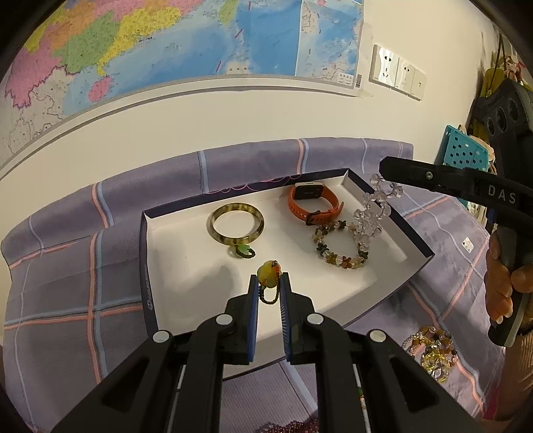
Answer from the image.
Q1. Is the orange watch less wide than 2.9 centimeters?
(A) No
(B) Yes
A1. (A)

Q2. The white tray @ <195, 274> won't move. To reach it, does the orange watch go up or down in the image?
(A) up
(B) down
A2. (B)

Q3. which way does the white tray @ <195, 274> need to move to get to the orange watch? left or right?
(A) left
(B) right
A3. (B)

